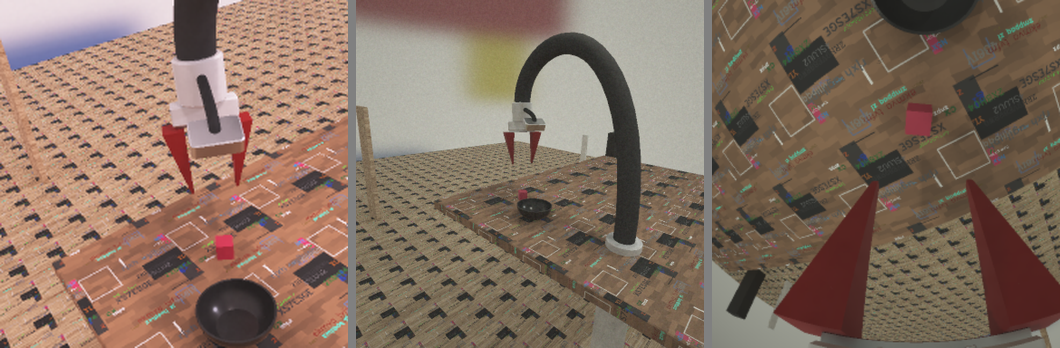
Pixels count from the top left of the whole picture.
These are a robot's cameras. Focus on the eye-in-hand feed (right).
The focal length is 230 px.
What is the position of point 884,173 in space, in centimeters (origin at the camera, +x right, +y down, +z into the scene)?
(-0.2, -0.1, 33.1)

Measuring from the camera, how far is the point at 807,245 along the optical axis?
1.572ft

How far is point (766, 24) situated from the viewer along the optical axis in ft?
0.76

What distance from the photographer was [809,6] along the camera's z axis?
214mm

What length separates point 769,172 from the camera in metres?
0.37

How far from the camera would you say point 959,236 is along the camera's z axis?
5.441 ft

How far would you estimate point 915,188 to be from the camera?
340 mm

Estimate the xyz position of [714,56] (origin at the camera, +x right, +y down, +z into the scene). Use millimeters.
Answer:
(-283, -158, 268)

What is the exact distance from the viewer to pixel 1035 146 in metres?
0.27

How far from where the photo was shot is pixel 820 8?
8.43 inches

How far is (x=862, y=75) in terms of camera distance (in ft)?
0.84

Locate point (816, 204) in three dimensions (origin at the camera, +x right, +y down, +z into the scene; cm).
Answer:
(-12.0, 5.7, 39.4)
